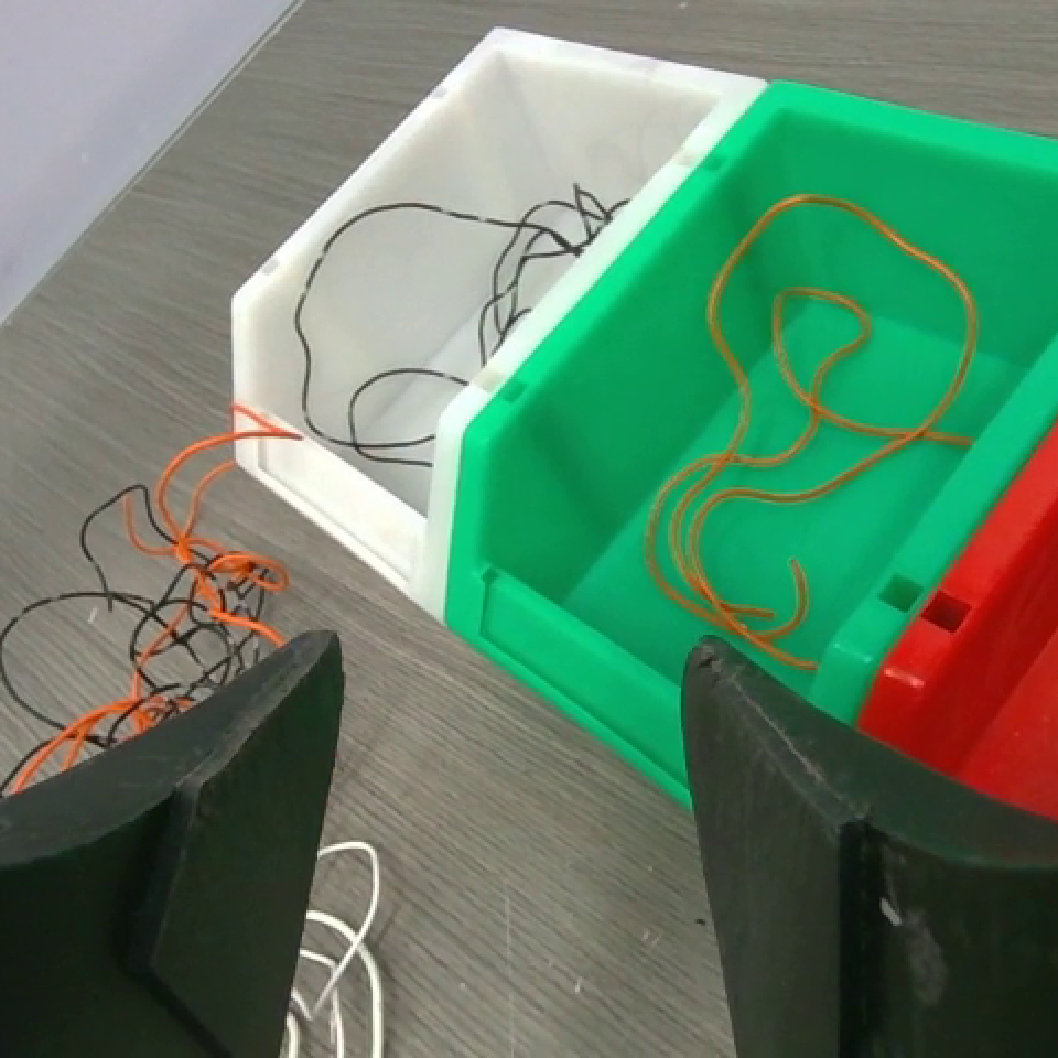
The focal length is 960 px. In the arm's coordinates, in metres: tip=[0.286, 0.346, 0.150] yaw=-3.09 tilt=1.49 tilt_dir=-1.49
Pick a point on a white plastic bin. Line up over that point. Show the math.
White plastic bin: at (558, 115)
Spot straight below the gripper: (692, 875)
Offset right in the image ≈ -0.006 m
Offset up in the image ≈ 0.249 m
Image right, in the arm's axes = (cos(yaw), sin(yaw)) = (cos(-3.09), sin(-3.09)) = (-0.999, -0.052)
Image up, in the arm's axes = (-sin(yaw), cos(yaw)) = (0.052, -0.999)
Move = offset right × image right + offset up × image up = -0.006 × (-0.999, -0.052) + 0.249 × (0.052, -0.999) = (0.019, -0.248) m
Target = tip + move = (0.286, 0.346) + (0.019, -0.248) = (0.305, 0.098) m
Length of the move = √(0.019² + (-0.248)²) = 0.249 m
Already lined up (within 0.02 m)? 0.249 ≥ 0.02, so no
